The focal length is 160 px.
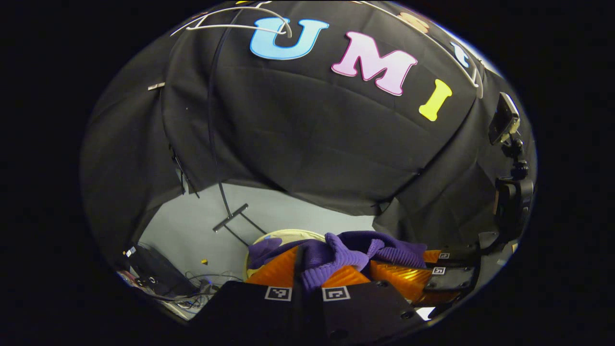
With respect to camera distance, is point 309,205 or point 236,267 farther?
point 309,205

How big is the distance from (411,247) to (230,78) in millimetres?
833

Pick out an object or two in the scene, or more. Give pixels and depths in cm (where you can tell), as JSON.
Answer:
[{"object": "laundry hamper", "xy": [288, 234]}, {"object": "purple knitted garment", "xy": [353, 250]}, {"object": "grey floor", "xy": [202, 226], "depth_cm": 71.0}]

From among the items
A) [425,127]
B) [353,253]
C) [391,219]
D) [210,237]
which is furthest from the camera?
[391,219]

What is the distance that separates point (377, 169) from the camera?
2.571 ft

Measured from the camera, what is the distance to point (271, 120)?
2.136ft

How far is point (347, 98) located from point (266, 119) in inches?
14.86

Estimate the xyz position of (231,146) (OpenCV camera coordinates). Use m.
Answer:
(-0.420, -0.193, 0.777)

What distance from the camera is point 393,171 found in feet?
2.55

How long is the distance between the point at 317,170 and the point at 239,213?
55.6cm

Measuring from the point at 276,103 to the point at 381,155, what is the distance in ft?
1.93

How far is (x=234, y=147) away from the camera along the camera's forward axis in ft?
2.56

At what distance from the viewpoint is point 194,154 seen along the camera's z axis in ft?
2.55

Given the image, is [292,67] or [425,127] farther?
[425,127]

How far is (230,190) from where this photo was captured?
3.167 ft

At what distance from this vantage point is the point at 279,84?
0.53m

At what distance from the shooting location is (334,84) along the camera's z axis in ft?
1.68

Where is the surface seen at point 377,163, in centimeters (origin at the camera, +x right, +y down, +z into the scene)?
(38.1, -8.4, 75.6)
